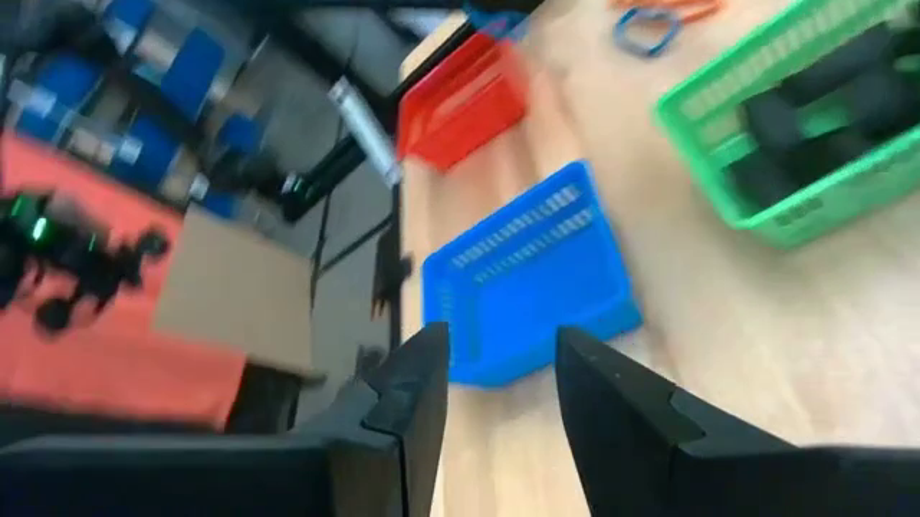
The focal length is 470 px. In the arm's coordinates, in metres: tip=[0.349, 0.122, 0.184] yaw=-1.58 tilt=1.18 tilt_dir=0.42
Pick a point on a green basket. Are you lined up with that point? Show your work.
Green basket: pixel (791, 42)
Spot straight below the gripper: (770, 473)
Gap right in the image ≈ 0.098 m
Gap up in the image ≈ 0.206 m
Image right, in the arm's axes = (cos(yaw), sin(yaw)) = (cos(-1.58), sin(-1.58)) = (-0.009, -1.000)
Image up, in the arm's axes = (-sin(yaw), cos(yaw)) = (1.000, -0.009)
Move = gap right · image right + gap up · image up = 0.098 · (-0.009, -1.000) + 0.206 · (1.000, -0.009) = (0.205, -0.100) m
Goal = tip + move = (0.349, 0.122) + (0.205, -0.100) = (0.554, 0.022) m
Length of the move = √(0.205² + (-0.100)²) = 0.228 m
Lined up (within 0.02 m)? 0.228 ≥ 0.02, so no
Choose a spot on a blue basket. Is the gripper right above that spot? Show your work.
Blue basket: pixel (528, 277)
Spot straight below the gripper: (770, 473)
Gap right in the image ≈ -0.115 m
Gap up in the image ≈ 0.161 m
Image right, in the arm's axes = (cos(yaw), sin(yaw)) = (cos(-1.58), sin(-1.58)) = (-0.009, -1.000)
Image up, in the arm's axes = (-sin(yaw), cos(yaw)) = (1.000, -0.009)
Move = gap right · image right + gap up · image up = -0.115 · (-0.009, -1.000) + 0.161 · (1.000, -0.009) = (0.162, 0.114) m
Goal = tip + move = (0.349, 0.122) + (0.162, 0.114) = (0.511, 0.236) m
Length of the move = √(0.162² + 0.114²) = 0.198 m
Lined up (within 0.02 m)? 0.198 ≥ 0.02, so no
